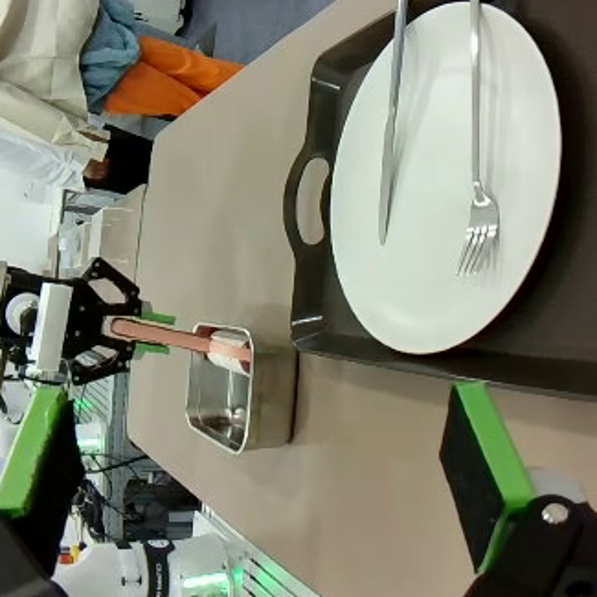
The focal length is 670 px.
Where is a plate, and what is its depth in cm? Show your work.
Position in the image: (410, 300)
Endpoints: (408, 351), (469, 65)
Size in the image = √((469 - 408)² + (351 - 65)²) = 292 px
Actual size ≈ 21.1 cm
Depth = focal length × actual size / size in the image = 670 × 21.1 / 292 = 48.4 cm
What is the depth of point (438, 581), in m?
0.43
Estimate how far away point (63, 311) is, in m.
0.56
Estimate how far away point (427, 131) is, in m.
0.50
